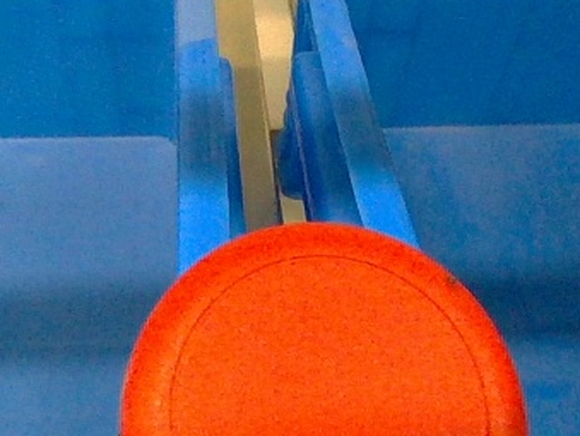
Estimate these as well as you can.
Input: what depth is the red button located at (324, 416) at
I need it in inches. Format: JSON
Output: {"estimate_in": 2.4}
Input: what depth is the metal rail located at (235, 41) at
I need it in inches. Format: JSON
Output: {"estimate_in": 19.2}
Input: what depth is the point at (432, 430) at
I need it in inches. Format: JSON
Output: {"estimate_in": 2.5}
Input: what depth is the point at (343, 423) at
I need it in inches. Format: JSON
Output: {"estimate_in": 2.4}
